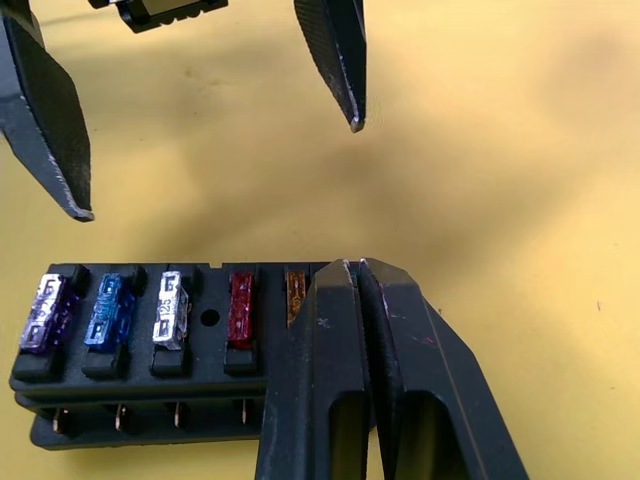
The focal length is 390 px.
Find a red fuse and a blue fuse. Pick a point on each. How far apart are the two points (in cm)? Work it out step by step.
Red fuse: at (241, 322), depth ≈ 10.4 cm
Blue fuse: at (107, 330), depth ≈ 9.9 cm
Difference across the image ≈ 3.3 cm
Depth difference = 10.4 − 9.9 = 0.5 cm
Total distance = √(difference across the image² + depth difference²) = √(3.3² + 0.5²) = 3.3 cm
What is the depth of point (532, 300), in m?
0.14
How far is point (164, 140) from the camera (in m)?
0.18
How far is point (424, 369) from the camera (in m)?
0.06
